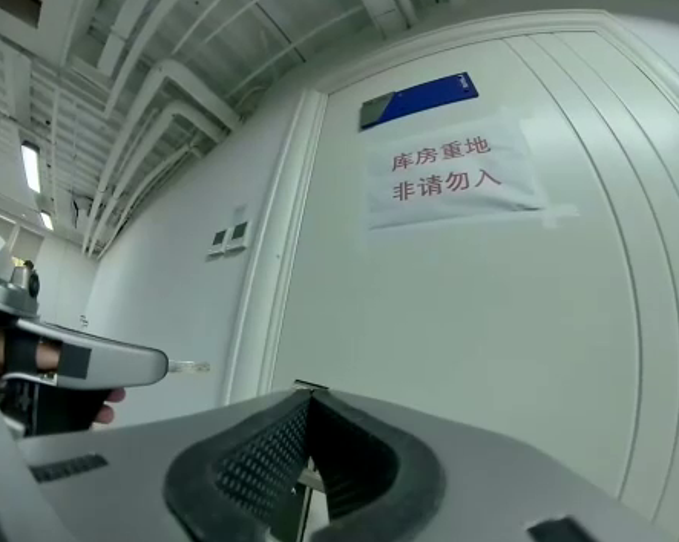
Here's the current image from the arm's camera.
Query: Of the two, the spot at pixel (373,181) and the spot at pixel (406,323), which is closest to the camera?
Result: the spot at pixel (406,323)
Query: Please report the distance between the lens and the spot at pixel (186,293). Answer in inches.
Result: approximately 27.8 inches
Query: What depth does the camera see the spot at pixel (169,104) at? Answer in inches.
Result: approximately 34.9 inches
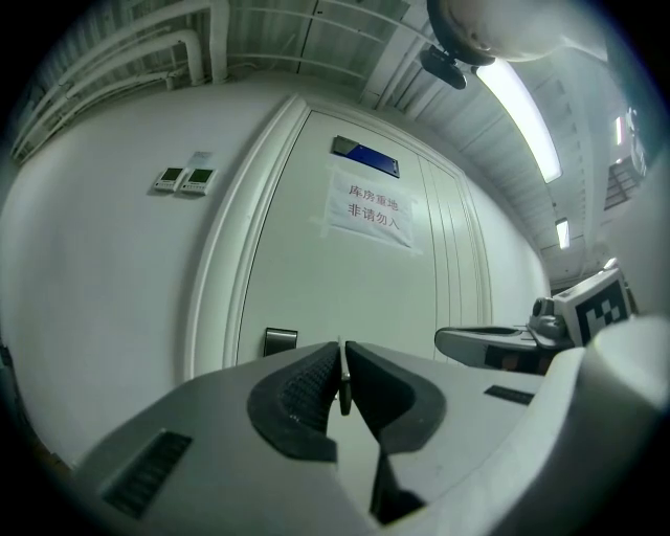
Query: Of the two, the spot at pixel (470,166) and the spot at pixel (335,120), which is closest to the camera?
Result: the spot at pixel (335,120)
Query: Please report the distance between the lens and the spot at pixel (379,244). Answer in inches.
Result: approximately 18.0 inches
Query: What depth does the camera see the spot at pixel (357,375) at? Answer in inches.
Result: approximately 3.5 inches
